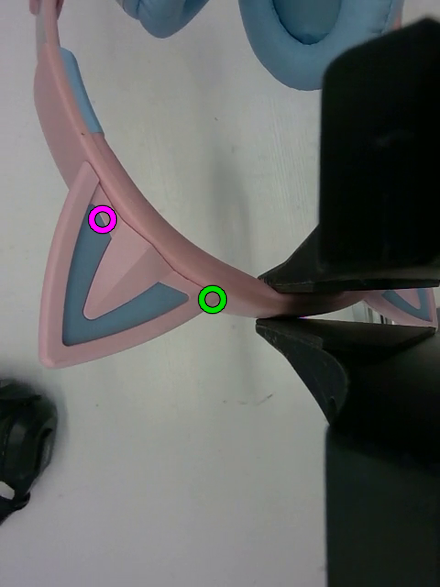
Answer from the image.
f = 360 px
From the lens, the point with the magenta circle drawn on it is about 9.4 cm away.
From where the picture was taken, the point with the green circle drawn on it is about 11.0 cm away.
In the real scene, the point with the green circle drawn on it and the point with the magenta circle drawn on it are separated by 3.9 cm, point to point.
